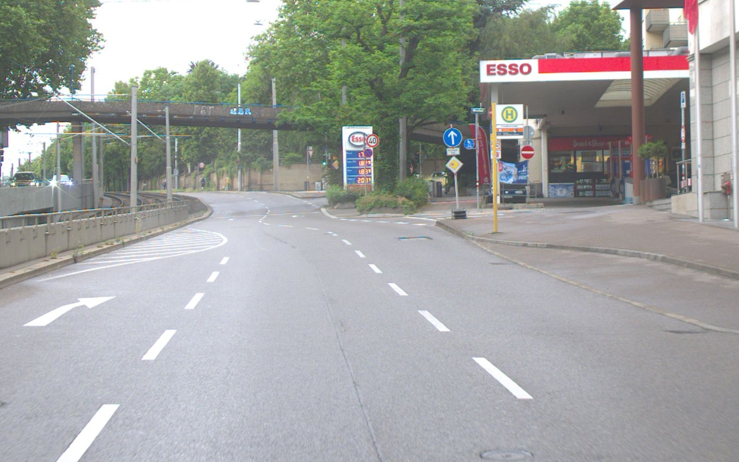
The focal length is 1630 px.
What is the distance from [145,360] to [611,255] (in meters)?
20.6

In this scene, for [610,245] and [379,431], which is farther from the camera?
[610,245]

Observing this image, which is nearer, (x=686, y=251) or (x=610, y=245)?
(x=686, y=251)

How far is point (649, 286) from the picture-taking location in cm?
2559

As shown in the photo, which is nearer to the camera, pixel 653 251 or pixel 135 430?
pixel 135 430

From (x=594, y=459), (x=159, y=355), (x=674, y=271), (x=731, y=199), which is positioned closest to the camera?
(x=594, y=459)

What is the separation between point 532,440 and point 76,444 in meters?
2.79

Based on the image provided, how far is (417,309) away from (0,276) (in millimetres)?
6917

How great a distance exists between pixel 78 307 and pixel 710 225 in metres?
21.4

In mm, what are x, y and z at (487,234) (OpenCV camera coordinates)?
(3079, 93, 42609)

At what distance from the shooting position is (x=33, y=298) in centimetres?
2225

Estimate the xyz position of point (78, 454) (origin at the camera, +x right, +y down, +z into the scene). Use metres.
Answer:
(-1.67, 1.28, 9.34)

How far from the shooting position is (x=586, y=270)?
29.8m

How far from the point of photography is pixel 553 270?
3057 cm

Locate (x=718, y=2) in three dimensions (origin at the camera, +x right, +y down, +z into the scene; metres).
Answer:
(9.10, -5.92, 42.56)

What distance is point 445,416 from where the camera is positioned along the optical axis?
11293mm

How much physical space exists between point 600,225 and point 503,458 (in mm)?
32940

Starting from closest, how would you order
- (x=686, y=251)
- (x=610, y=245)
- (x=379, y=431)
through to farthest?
(x=379, y=431) < (x=686, y=251) < (x=610, y=245)

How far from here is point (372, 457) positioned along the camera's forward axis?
9317 millimetres

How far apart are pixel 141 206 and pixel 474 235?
38.2 feet

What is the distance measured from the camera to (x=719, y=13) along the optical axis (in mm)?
42520

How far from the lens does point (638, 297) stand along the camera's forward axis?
23.8 metres

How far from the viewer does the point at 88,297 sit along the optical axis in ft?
73.7
